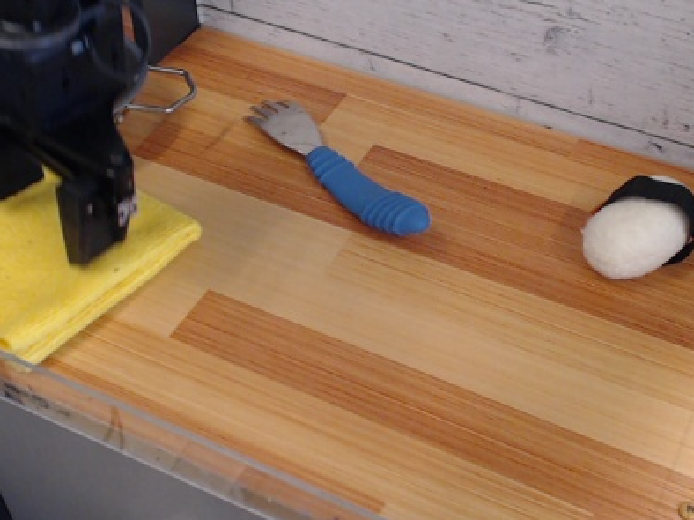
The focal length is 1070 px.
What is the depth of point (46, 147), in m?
0.439
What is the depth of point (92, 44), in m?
0.415
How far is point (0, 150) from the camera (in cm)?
46.5
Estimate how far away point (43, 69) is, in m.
0.401
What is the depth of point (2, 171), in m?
0.473
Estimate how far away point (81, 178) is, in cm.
42.3
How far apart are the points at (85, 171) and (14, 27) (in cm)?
6.2
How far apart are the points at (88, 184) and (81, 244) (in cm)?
3.1
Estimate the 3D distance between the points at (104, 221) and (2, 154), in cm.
5.9
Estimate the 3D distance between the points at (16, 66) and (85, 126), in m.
0.036
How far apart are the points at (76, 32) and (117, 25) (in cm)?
2.0
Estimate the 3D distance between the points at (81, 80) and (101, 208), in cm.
5.1
